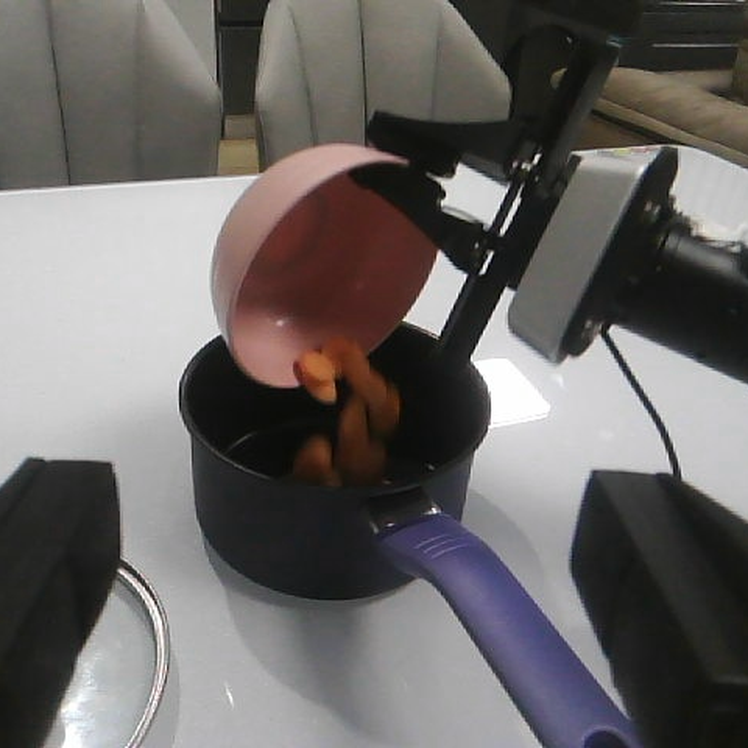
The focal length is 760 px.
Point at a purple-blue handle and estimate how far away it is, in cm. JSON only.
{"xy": [568, 709], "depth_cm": 25.3}
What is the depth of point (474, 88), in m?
1.370
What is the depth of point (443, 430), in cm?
46.2
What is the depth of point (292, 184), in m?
0.339
